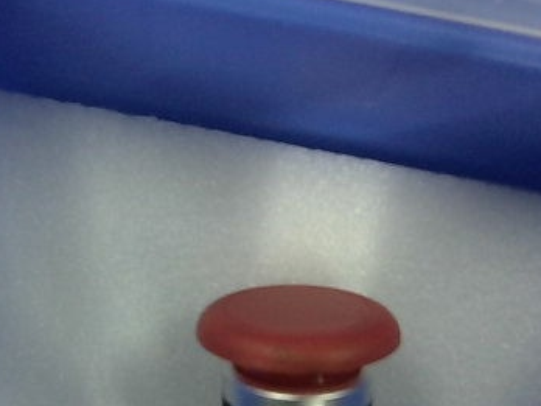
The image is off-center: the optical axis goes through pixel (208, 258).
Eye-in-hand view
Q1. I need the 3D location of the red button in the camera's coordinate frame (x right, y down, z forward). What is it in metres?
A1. (0.014, 0.014, 0.129)

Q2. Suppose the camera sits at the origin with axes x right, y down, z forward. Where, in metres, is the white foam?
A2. (-0.026, -0.007, 0.160)

